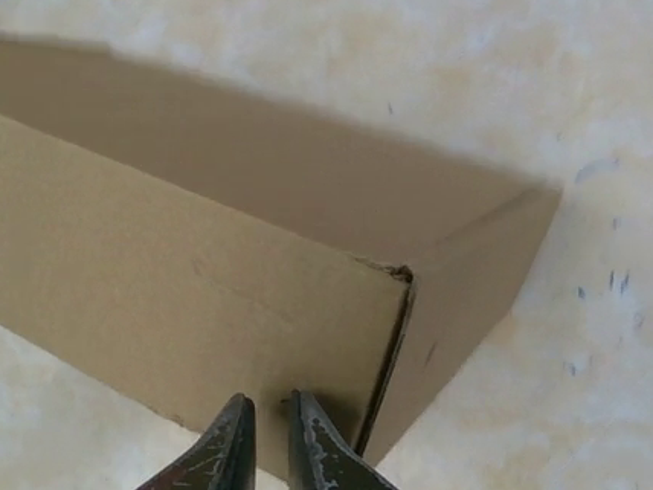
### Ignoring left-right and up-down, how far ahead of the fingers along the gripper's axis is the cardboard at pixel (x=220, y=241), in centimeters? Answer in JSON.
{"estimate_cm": 3.0}

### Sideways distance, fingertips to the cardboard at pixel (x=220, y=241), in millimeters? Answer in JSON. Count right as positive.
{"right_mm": -12}

